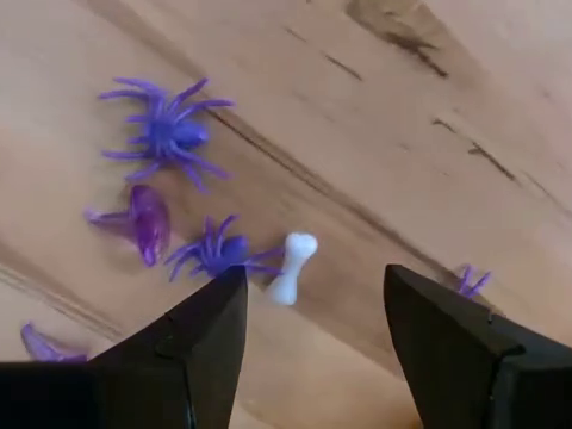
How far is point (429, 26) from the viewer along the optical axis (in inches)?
3.49

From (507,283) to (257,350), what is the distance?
0.280 feet

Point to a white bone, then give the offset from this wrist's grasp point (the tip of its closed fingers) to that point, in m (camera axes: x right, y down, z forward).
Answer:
(293,267), offset (-0.008, -0.002, 0.008)

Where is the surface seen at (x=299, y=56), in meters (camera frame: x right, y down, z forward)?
(0.003, -0.038, 0.091)

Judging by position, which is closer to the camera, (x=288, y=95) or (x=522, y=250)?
(x=288, y=95)

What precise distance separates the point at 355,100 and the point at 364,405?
116 millimetres

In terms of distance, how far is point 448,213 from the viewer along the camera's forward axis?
11.1 centimetres

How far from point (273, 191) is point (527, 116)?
6.9cm

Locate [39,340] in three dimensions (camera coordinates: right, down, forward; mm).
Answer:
(-85, 44, 132)

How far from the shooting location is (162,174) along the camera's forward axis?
4.13 inches

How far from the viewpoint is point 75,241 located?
4.50 inches

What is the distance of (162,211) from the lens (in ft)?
0.36

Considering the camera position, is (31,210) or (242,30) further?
(31,210)

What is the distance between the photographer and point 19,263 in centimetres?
11.8

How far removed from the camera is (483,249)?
117 mm

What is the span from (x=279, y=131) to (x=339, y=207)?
28mm

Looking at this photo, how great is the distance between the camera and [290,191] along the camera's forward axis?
0.352 ft

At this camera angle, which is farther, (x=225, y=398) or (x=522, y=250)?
(x=522, y=250)
